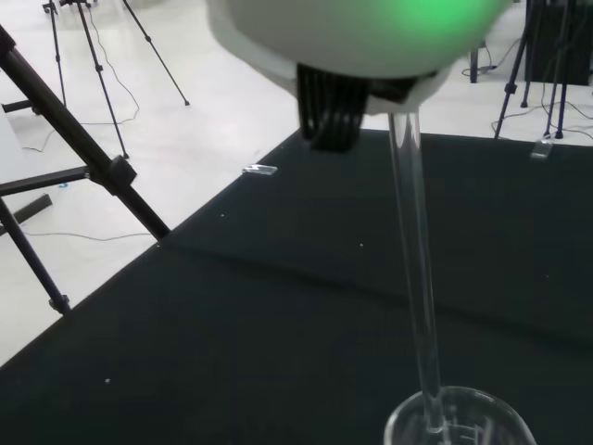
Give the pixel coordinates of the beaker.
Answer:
(460, 421)

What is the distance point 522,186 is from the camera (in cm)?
62.3

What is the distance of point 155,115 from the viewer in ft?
10.13

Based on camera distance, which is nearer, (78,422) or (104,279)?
(78,422)

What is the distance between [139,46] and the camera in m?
4.43

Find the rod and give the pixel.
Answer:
(415, 260)

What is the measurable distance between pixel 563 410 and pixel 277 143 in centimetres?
223.7

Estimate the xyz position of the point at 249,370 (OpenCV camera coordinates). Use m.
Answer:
(-0.039, 0.117, 0.451)

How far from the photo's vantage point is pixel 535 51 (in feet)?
8.53

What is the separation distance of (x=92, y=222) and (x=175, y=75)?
177.1cm

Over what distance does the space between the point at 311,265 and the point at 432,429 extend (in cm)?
27.8

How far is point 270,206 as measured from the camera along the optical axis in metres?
0.67

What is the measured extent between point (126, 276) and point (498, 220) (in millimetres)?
385

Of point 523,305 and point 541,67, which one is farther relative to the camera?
point 541,67

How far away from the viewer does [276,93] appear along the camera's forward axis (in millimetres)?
3113

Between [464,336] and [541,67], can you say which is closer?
[464,336]

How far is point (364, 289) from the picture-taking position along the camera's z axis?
51.5 cm

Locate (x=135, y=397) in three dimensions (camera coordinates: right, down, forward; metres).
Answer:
(-0.128, 0.136, 0.446)

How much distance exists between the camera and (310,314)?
0.50 metres
